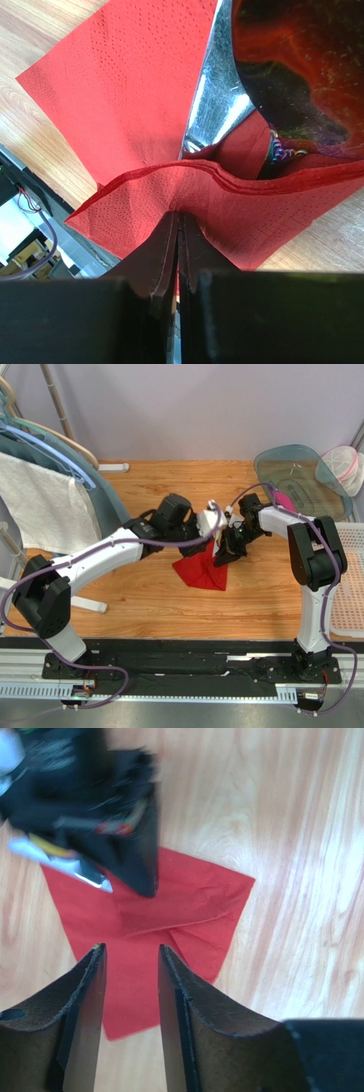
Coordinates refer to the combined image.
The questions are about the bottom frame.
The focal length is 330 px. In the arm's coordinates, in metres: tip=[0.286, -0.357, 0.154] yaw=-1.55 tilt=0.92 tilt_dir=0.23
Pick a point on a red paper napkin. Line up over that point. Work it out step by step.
Red paper napkin: pixel (200, 902)
Spot straight below the gripper: (176, 938)
Gap right in the image: about 0.021 m
Gap up in the image: about 0.032 m
Image right, in the arm's axes = (cos(yaw), sin(yaw)) = (cos(-1.55), sin(-1.55)) = (0.021, -1.000)
Image up, in the arm's axes = (-sin(yaw), cos(yaw)) = (1.000, 0.021)
Move = gap right * image right + gap up * image up = 0.021 * (0.021, -1.000) + 0.032 * (1.000, 0.021) = (0.032, -0.020) m
Goal = tip + move = (0.286, -0.357) + (0.032, -0.020) = (0.318, -0.377) m
Distance to move = sqrt(0.032^2 + (-0.020)^2) = 0.038 m
Lined up to begin with (within 0.02 m)? 0.038 >= 0.02, so no
